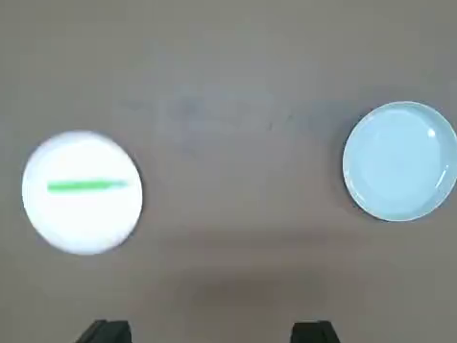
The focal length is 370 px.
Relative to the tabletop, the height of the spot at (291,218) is 0.0in.
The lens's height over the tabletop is 23.2in.
